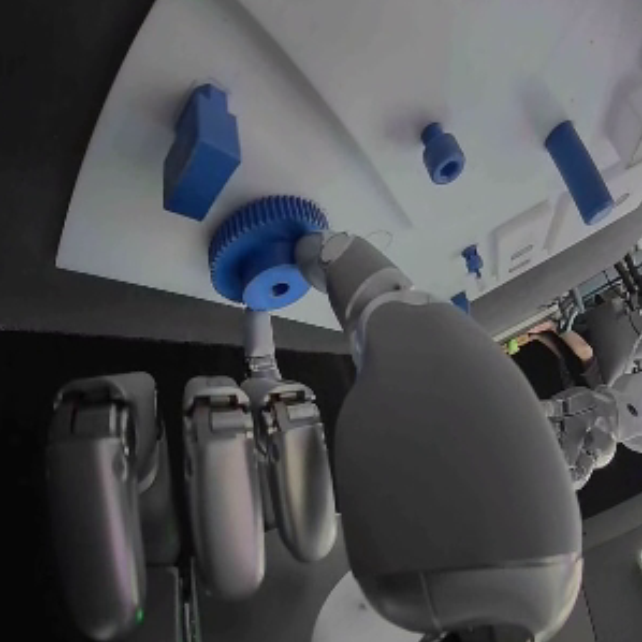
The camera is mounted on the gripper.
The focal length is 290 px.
[request] Tell me the distance from the viewpoint to point column 552, row 202. Give it in cm. Roughly is fine.
[reply] 17 centimetres
[request] Locate a blue gear with one point.
[reply] column 267, row 254
[request] Check whether the distance from the camera to point column 166, row 237 is below 6 centimetres. Answer yes or no.
[reply] no
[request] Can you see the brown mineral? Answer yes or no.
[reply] no
